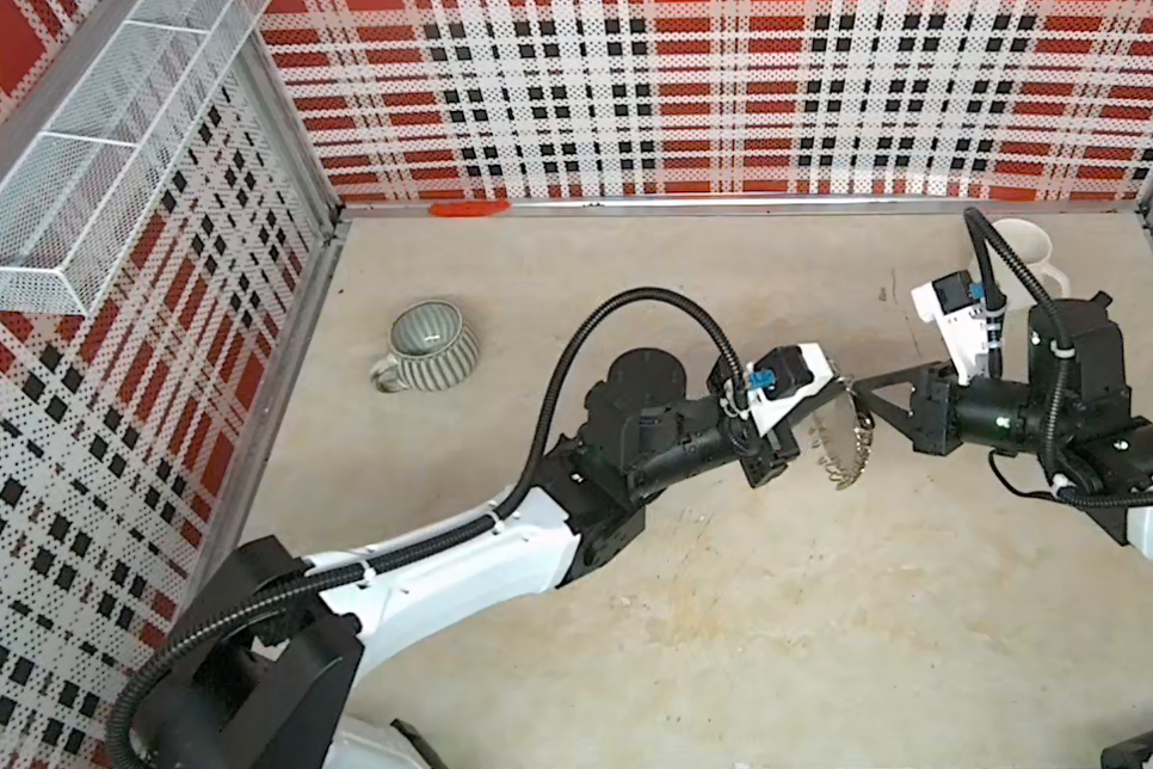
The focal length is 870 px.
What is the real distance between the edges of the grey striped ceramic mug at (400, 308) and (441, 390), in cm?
12.1
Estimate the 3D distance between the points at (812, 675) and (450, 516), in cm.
45.9
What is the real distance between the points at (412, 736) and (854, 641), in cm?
42.0
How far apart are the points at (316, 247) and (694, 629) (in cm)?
79.8
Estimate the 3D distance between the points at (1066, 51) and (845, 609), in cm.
73.8
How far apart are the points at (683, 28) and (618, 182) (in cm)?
27.9
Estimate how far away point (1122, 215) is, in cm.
126.0
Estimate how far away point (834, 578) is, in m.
0.903
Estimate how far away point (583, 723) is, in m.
0.817
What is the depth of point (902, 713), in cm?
81.6
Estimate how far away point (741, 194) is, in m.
1.308
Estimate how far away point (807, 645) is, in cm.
85.5
